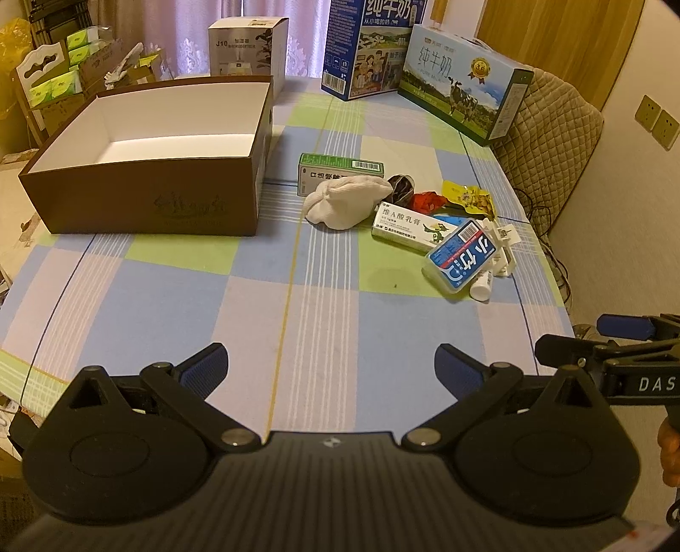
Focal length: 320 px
1. Of the two, the spot at pixel column 508, row 483 and the spot at pixel column 93, row 289, which one is farther back?
spot at pixel column 93, row 289
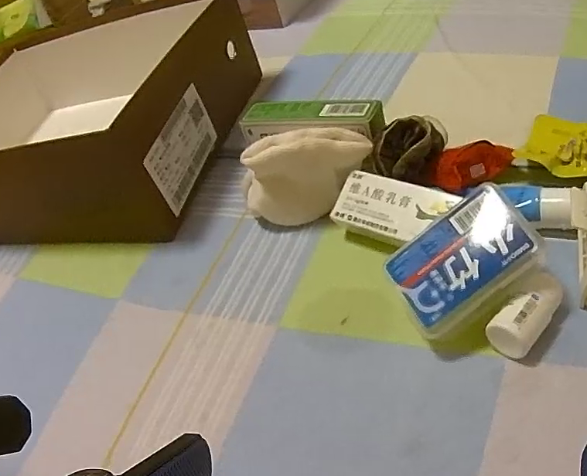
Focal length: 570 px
2. Of the two, the spot at pixel column 175, row 1 and the spot at pixel column 307, row 30, which one is farther back?
spot at pixel column 307, row 30
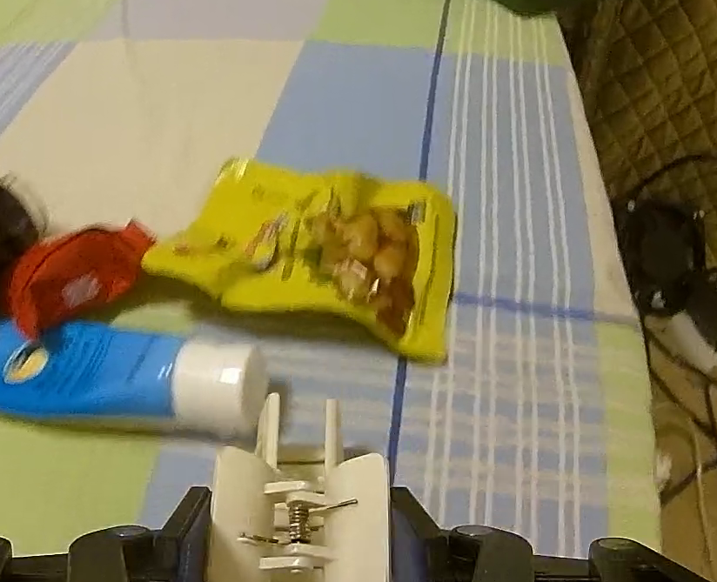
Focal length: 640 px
3. Of the two, the spot at pixel column 187, row 356 and the spot at pixel column 493, row 359, which one is farther back?
spot at pixel column 493, row 359
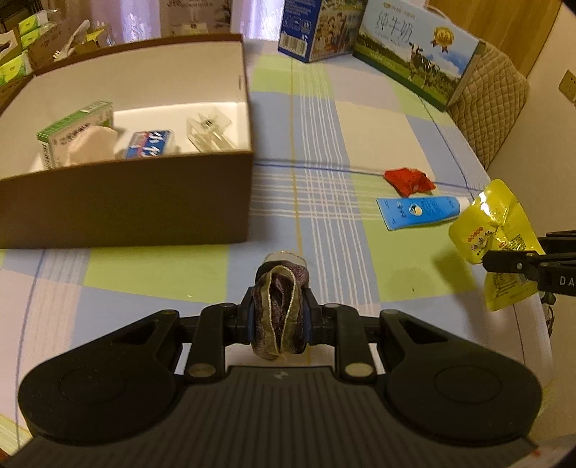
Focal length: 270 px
4. Of the two, the spot at pixel column 424, row 80 and the spot at pixel column 180, row 41, which one is farther back?
spot at pixel column 424, row 80
